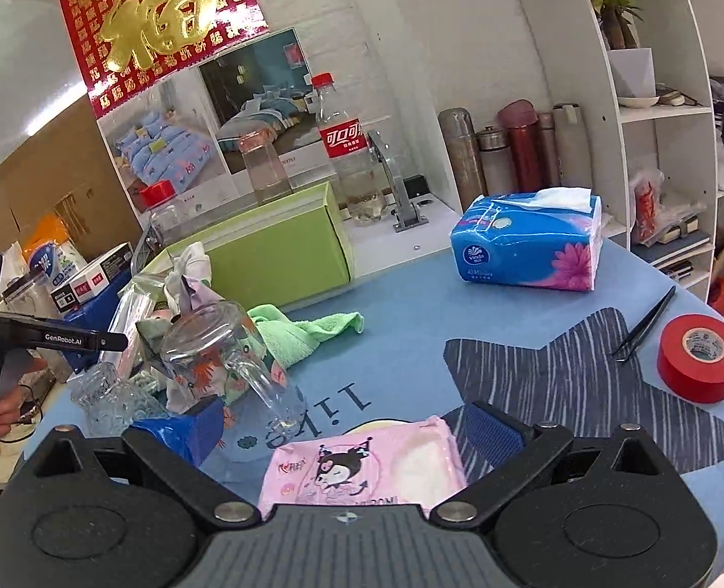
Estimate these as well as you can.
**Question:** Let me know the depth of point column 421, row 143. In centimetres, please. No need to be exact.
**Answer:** Looks like 58 cm.

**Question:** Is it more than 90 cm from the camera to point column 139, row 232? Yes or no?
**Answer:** no

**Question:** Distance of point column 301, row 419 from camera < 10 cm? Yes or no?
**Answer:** no

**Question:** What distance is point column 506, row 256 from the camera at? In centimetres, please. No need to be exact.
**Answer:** Its depth is about 32 cm.

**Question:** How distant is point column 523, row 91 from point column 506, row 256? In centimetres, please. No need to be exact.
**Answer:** Just about 53 cm.

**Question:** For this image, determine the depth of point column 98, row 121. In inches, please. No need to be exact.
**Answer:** It's about 21 in away.

